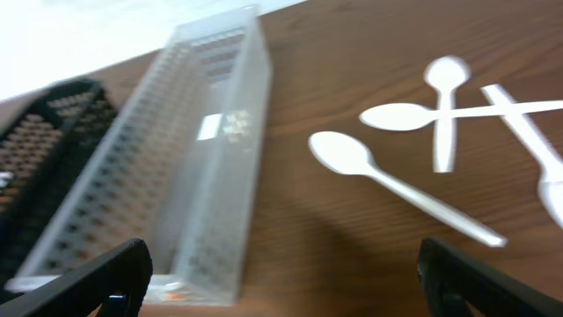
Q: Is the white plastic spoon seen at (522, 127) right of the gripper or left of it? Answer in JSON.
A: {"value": "right"}
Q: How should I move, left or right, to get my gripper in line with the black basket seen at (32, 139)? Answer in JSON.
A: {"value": "left"}
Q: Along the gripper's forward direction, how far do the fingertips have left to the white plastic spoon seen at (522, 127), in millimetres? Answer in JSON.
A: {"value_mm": 162}
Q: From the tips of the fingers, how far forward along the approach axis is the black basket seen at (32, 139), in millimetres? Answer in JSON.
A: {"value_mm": 270}
